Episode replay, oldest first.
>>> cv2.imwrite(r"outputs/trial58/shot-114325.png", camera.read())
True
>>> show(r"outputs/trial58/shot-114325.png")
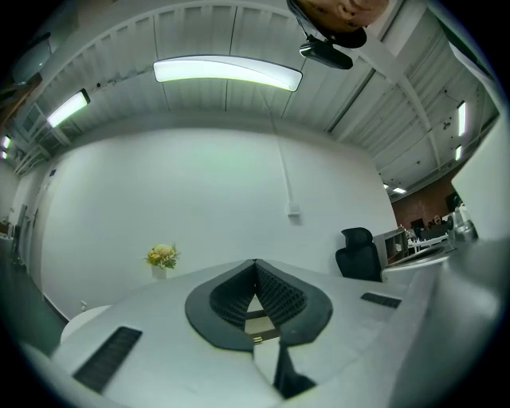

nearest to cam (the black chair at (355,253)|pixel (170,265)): pixel (170,265)
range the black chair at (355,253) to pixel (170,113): 237 cm
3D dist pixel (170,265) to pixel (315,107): 207 cm
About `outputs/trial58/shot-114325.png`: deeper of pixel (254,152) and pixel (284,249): pixel (254,152)
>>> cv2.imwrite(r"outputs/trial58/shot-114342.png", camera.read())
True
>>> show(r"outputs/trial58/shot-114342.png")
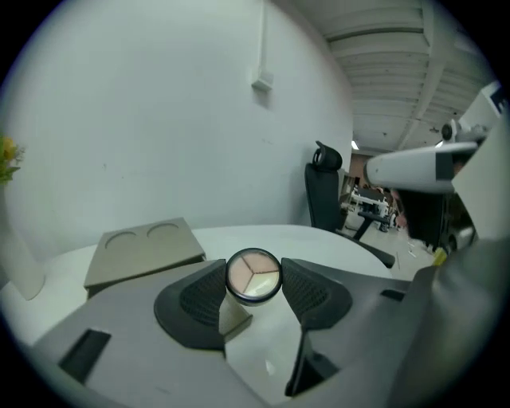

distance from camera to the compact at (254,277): 9 cm
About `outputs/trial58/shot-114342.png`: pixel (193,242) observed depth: 25 cm
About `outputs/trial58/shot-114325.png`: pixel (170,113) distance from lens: 109 cm
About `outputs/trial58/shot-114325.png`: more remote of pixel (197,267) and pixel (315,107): pixel (315,107)
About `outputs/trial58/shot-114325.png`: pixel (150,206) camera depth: 70 cm
